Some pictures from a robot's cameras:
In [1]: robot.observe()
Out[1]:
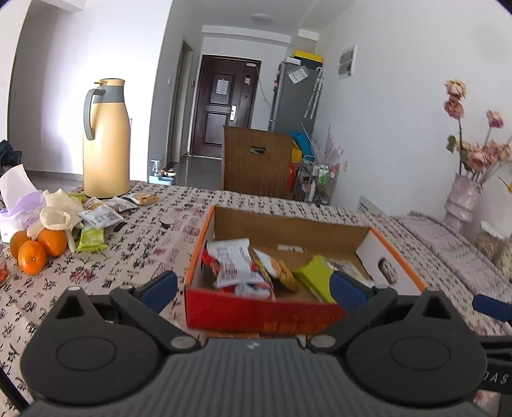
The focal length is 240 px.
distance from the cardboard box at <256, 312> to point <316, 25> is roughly three hundred eighty-seven centimetres
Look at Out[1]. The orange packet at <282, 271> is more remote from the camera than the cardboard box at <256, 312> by ten centimetres.
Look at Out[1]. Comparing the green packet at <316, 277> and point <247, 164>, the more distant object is point <247, 164>.
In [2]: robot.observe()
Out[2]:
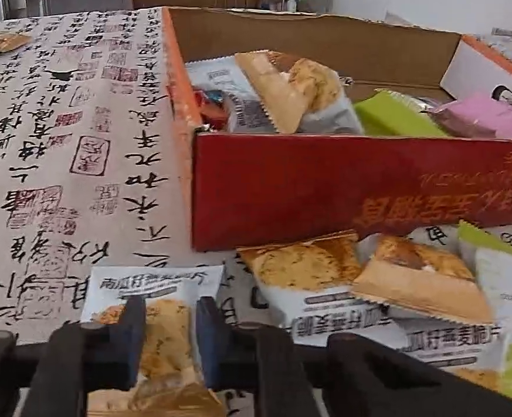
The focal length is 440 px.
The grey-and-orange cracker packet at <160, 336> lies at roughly fourteen centimetres from the camera.
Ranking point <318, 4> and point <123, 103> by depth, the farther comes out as point <318, 4>.
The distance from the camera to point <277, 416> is seven centimetres.
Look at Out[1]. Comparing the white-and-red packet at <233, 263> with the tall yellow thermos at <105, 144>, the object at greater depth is the tall yellow thermos.
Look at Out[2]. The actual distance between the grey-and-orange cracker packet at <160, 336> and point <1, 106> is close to thirty centimetres.
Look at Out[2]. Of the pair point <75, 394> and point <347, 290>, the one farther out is point <347, 290>.
